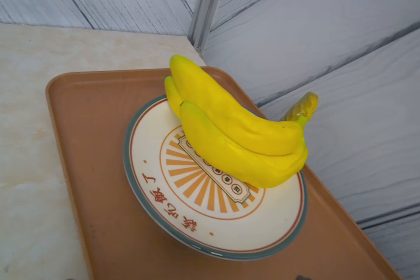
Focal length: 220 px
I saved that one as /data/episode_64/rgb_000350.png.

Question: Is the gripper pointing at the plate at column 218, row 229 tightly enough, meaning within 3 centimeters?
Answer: no

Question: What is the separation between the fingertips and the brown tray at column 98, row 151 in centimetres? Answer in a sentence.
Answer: Distance is 16.4 centimeters.

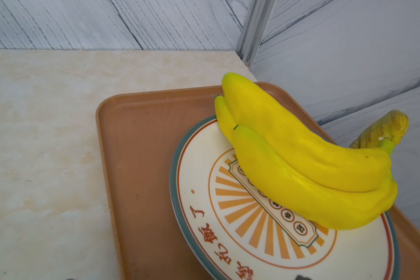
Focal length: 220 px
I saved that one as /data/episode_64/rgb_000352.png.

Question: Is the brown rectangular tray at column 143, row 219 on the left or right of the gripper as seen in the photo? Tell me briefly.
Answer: Left.

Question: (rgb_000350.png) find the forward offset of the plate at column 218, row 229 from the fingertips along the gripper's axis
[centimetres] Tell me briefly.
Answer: Approx. 8.2 centimeters.

